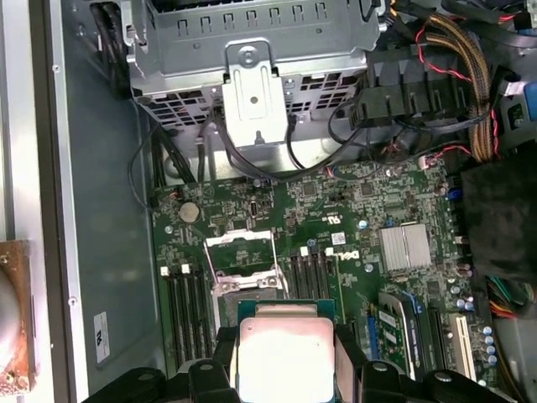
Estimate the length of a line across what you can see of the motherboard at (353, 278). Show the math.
True size ≈ 30.6 cm
Edge pixels: (160, 289), (471, 272)
Size in pixels = sqrt((471 - 160)^2 + (289 - 272)^2) = 311 px
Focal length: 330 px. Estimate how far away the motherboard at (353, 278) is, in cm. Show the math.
Depth = focal length * true size / size in pixels = 330 * 30.6 / 311 = 32.5 cm
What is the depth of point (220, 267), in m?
0.333
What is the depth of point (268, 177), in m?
0.313
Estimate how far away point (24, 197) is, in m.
0.362
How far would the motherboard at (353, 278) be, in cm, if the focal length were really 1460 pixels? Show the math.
Depth = focal length * true size / size in pixels = 1460 * 30.6 / 311 = 143.7 cm
